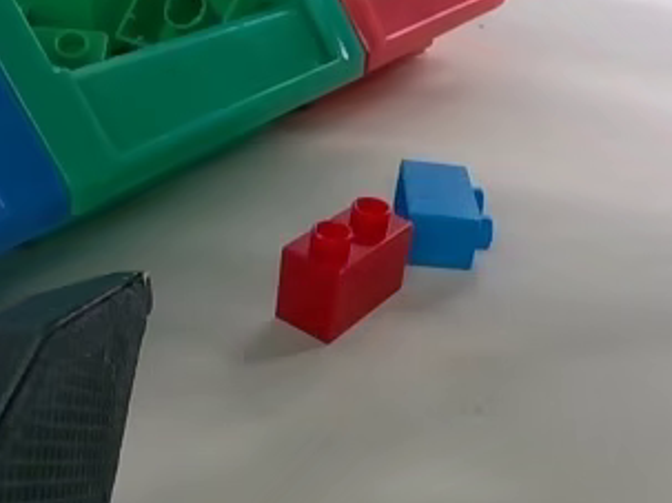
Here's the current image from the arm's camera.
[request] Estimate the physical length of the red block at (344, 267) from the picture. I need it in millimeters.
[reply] Around 40 mm long.
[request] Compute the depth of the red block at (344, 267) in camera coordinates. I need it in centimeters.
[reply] About 20.3 cm from the camera.
